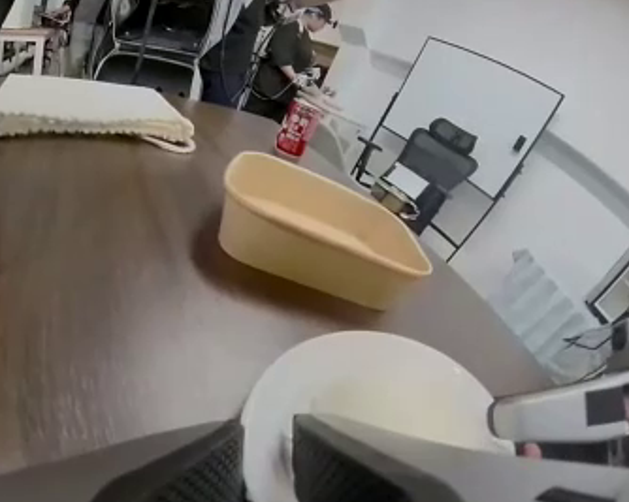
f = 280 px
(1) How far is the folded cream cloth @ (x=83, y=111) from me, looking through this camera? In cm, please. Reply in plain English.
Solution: From where the picture was taken, the folded cream cloth @ (x=83, y=111) is about 22 cm away.
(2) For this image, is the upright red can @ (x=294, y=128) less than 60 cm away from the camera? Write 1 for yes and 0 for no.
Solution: 1
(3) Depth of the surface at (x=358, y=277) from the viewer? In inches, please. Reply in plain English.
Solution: The z-distance from the camera to the surface at (x=358, y=277) is 8 in.
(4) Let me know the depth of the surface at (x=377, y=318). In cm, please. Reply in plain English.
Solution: The surface at (x=377, y=318) is at a depth of 22 cm.
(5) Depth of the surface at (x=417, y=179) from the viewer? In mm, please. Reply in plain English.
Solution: The depth of the surface at (x=417, y=179) is 1886 mm.
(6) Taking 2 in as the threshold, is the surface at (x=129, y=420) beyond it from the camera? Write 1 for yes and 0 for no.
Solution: 1
